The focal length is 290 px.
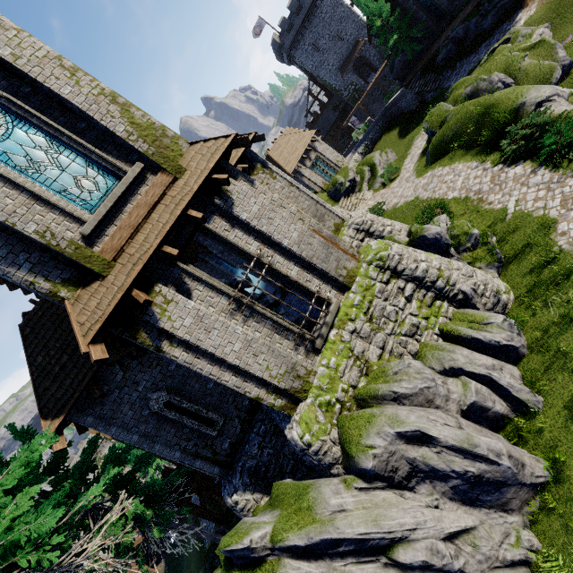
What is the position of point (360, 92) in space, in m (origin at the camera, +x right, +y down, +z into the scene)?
(12.90, -33.85, 50.03)

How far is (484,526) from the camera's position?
22.1 ft

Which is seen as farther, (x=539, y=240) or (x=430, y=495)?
(x=539, y=240)

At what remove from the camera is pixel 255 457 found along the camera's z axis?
10.2 m

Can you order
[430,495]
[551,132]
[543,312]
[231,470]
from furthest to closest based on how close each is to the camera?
[551,132] → [231,470] → [543,312] → [430,495]

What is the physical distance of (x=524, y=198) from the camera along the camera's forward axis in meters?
11.7

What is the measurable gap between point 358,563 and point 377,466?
6.99ft

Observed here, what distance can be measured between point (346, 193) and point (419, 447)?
2431 centimetres

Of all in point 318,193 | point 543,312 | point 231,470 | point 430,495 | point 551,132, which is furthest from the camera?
point 318,193

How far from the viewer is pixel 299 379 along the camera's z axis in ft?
27.6

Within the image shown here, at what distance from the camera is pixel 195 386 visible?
407 inches

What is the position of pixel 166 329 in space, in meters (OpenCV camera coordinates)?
(-3.10, 1.10, 7.38)

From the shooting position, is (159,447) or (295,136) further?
(295,136)

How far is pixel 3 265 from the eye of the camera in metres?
6.73

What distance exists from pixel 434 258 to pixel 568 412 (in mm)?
5359

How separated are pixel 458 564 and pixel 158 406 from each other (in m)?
9.08

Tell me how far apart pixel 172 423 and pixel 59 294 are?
560 centimetres

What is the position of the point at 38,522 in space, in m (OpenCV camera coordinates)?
(-4.37, 4.17, 5.06)

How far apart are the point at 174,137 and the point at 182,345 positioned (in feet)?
20.4

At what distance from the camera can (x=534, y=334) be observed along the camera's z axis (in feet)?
29.0

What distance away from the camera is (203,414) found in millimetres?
10156

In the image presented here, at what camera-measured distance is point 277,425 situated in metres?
10.7

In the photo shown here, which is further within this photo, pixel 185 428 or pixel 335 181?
pixel 335 181
